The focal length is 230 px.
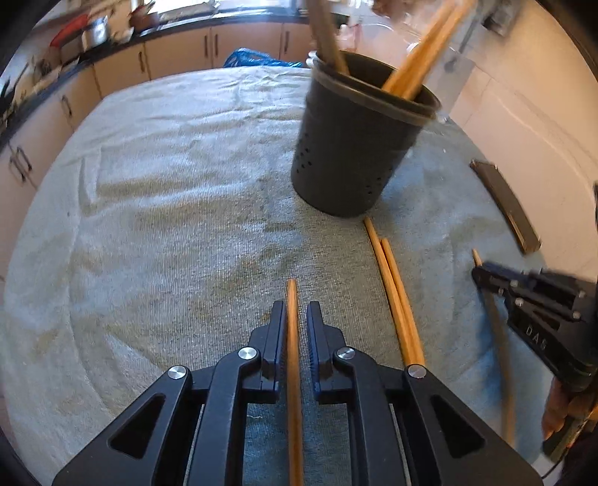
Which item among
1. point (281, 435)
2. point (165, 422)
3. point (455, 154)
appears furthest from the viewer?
point (455, 154)

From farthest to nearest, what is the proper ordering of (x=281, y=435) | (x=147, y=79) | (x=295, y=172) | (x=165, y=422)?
1. (x=147, y=79)
2. (x=295, y=172)
3. (x=281, y=435)
4. (x=165, y=422)

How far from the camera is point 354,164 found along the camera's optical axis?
0.415ft

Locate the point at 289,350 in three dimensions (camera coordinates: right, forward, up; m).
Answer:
(-0.004, 0.117, -0.055)

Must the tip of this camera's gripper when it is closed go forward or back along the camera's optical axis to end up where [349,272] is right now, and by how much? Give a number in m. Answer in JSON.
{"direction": "forward", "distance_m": 0.019}

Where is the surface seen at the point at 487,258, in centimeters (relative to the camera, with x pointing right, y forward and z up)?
(19.5, 17.7, -1.0)

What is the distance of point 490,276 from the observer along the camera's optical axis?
139mm

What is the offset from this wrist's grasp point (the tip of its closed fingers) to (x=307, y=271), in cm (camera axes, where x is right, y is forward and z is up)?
(0.7, 1.6, 2.1)

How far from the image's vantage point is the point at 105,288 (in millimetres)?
116

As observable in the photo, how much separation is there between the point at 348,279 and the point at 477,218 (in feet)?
0.63

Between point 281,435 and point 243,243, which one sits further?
point 243,243

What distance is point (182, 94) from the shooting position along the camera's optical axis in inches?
9.87

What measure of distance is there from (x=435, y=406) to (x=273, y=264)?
11.9 cm

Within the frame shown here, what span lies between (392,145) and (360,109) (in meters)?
0.03

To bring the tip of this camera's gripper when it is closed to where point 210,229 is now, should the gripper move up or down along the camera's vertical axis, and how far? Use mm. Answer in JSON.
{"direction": "up", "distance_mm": 48}

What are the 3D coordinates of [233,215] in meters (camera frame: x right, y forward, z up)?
(-0.046, 0.158, 0.024)

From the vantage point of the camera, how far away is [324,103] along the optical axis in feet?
0.34

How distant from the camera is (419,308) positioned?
14.3cm

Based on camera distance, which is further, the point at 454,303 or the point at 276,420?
the point at 454,303

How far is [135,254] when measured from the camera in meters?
0.13

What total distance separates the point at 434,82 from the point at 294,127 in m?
0.30

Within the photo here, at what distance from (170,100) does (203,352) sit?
1.078 feet

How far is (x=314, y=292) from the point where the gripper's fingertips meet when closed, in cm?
1.6

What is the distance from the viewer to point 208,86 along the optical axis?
0.27m

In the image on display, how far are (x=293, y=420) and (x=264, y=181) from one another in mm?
168

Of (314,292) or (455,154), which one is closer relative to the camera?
(314,292)

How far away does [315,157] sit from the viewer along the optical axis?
137 millimetres
